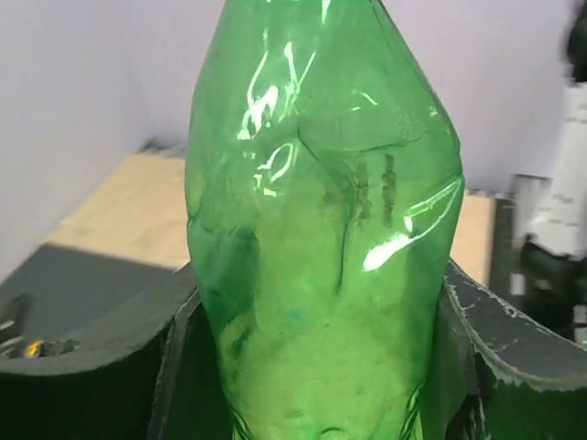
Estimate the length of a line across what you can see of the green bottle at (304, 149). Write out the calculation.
True size ≈ 5.0 cm
Edge pixels: (187, 149), (458, 149)
Size in pixels = 458 - 187 = 271 px
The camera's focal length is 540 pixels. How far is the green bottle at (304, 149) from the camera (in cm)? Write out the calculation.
Depth = focal length · true size / size in pixels = 540 · 5.0 / 271 = 10.0 cm
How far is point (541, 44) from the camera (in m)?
0.81
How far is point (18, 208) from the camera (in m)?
0.82
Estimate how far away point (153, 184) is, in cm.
97.9
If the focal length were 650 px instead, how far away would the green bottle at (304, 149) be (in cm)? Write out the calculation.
Depth = focal length · true size / size in pixels = 650 · 5.0 / 271 = 12.0 cm
